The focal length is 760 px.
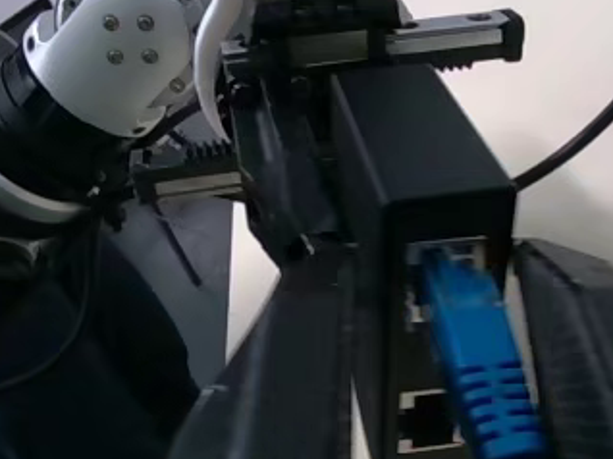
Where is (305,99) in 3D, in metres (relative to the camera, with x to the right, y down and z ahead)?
(0.000, -0.027, 0.156)

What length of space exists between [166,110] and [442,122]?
0.184 meters

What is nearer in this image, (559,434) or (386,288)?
(559,434)

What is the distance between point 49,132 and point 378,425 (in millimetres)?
203

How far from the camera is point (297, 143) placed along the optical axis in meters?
0.139

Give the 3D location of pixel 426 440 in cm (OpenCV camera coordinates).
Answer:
(1.9, 3.3, 11.9)

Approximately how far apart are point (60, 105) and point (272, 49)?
0.445ft

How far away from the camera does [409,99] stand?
0.119 meters

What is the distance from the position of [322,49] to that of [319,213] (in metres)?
0.052

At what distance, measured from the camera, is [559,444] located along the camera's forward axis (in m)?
0.071

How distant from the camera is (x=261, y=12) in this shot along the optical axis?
162 millimetres

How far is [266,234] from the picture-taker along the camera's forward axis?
0.459ft

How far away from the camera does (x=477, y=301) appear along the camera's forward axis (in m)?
0.089

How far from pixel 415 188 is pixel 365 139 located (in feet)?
0.050

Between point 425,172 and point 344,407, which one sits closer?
point 344,407

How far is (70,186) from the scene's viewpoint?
296mm

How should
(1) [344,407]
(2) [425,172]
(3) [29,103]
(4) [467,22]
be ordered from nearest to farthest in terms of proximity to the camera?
(1) [344,407], (2) [425,172], (4) [467,22], (3) [29,103]

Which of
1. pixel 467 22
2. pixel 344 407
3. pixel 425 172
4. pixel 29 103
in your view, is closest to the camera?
pixel 344 407

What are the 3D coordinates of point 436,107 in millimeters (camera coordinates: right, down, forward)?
(20, -19, 117)

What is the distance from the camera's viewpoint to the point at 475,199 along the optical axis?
0.096 metres

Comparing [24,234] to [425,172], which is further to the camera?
[24,234]

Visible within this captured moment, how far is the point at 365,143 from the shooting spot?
10.8 centimetres

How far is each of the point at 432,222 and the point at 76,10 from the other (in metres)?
0.198
